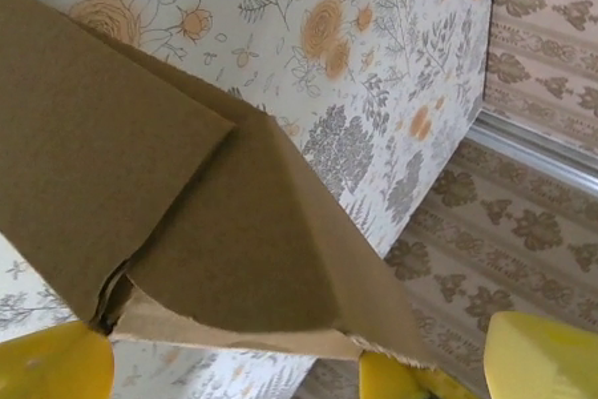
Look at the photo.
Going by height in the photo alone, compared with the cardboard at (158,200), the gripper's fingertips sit lower.
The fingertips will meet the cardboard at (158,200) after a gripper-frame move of 2.4 cm to the left, 2.5 cm up and 0.7 cm forward.
